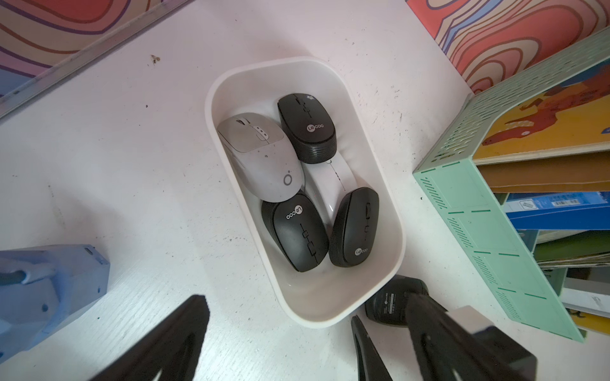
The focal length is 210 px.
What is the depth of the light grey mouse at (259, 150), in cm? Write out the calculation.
Real size ≈ 10.1 cm
Opposite edges: (242, 113), (283, 201)
Size in pixels = √((283 - 242)² + (201 - 113)²) = 97 px
Distance from the camera = focal length · real size / size in pixels = 210 · 10.1 / 97 = 21.9 cm
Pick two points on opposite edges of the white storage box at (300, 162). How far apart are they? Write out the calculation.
Real size ≈ 25.0 cm
Opposite edges: (260, 63), (359, 305)
Size in pixels = √((359 - 260)² + (305 - 63)²) = 261 px
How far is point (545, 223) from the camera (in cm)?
27.9
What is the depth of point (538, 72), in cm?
35.9
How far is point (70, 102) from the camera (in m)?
0.204
